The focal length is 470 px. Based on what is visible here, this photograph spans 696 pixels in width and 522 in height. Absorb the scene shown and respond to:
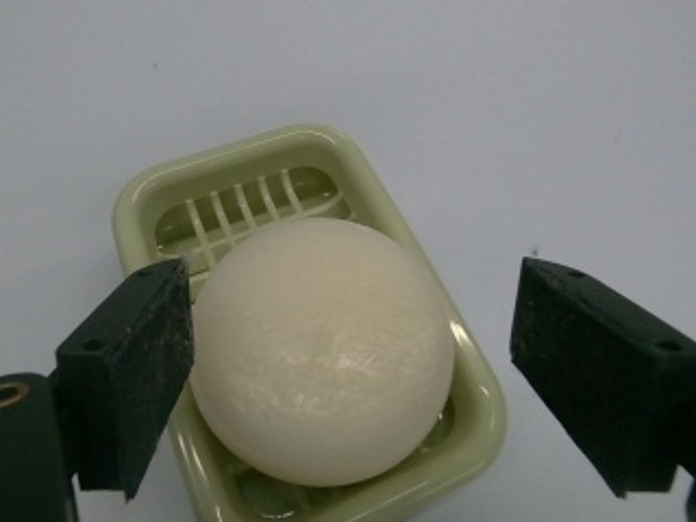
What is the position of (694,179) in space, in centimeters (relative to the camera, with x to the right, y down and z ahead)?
(14.6, -3.5, 21.4)

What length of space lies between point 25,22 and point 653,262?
0.30 meters

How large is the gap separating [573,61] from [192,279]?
21.1 cm

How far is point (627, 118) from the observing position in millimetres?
227

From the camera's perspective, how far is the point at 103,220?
0.17 metres

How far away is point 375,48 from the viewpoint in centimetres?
23.0

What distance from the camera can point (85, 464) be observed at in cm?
6.4

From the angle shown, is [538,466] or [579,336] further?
[538,466]

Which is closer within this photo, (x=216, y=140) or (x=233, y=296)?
(x=233, y=296)

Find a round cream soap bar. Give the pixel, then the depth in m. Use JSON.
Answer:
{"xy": [322, 349], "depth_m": 0.110}

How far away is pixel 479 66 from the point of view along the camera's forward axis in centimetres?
23.2

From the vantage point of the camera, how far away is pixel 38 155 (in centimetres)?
18.1

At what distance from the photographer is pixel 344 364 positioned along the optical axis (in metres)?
0.11

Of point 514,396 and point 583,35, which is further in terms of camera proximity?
point 583,35

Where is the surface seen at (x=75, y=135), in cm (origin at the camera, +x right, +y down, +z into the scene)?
(-11.5, -5.3, 18.7)

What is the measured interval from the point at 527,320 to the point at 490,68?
0.17m

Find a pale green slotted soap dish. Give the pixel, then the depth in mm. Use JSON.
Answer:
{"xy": [296, 164], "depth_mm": 165}

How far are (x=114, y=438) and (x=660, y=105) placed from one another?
264 millimetres

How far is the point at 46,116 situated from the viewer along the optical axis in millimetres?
190
